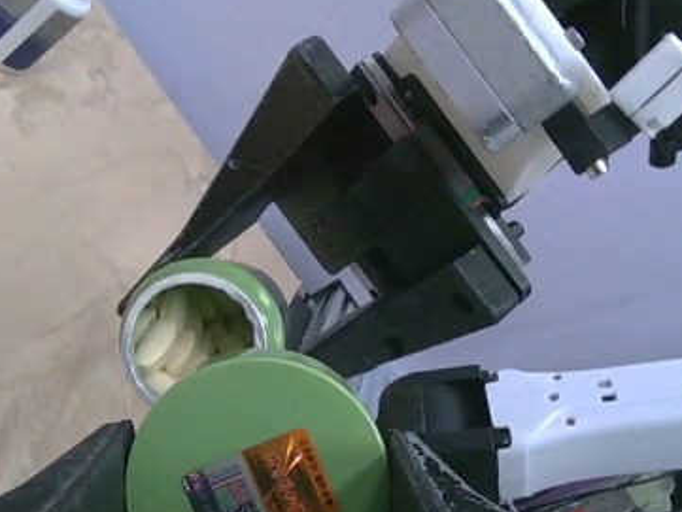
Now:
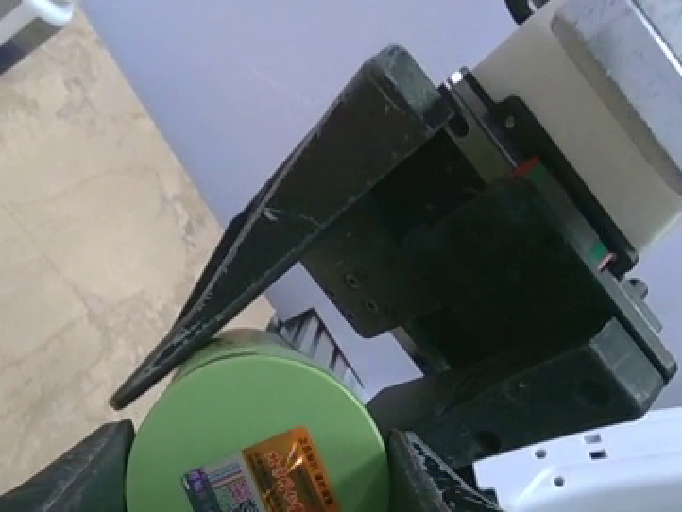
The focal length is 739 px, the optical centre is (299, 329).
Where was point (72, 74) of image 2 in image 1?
[95, 65]
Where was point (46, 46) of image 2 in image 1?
[68, 38]
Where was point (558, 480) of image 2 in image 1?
[569, 420]
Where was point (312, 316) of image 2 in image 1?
[338, 287]
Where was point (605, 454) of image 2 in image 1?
[616, 397]
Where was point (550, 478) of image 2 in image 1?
[562, 418]
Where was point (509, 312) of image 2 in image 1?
moved
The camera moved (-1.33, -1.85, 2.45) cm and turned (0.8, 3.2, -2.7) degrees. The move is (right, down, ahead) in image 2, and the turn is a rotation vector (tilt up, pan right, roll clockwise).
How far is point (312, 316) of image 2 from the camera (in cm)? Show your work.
In image 1: (338, 287)
Lens distortion: small
Without the rotation = (338, 287) rotated by (-0.8, -3.2, 2.7) degrees = (298, 298)
Disparity in y = 298 - 316 = -18 px
Pixels from centre = 298 - 329 = -31 px
Depth = (focal length * move down - pixels from centre * move ahead) / disparity = (739 * (-1.85) - (-31) * 2.45) / (-18) = (-1367.15 - (-75.95)) / (-18) = -1291.2 / (-18) = 71.7 cm
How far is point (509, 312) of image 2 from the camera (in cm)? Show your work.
In image 1: it moved, so can't triangulate
Estimated depth: about 19.0 cm
